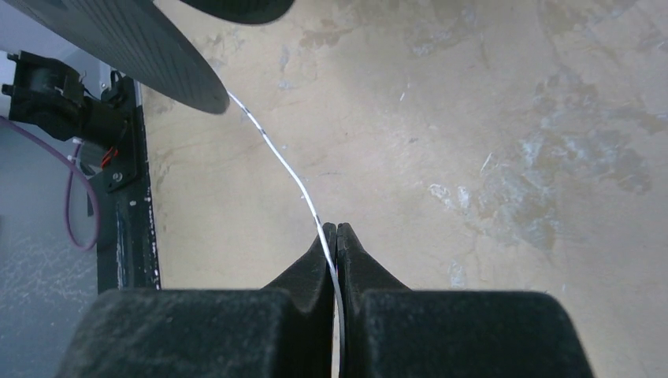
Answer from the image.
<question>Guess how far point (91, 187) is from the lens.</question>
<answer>The camera is 529 millimetres from point (91, 187).</answer>
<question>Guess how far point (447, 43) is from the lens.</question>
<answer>The camera is 365 millimetres from point (447, 43).</answer>
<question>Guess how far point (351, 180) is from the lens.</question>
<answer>The camera is 372 millimetres from point (351, 180).</answer>
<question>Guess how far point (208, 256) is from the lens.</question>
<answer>The camera is 426 millimetres from point (208, 256).</answer>
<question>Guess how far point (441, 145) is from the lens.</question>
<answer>The camera is 342 millimetres from point (441, 145).</answer>
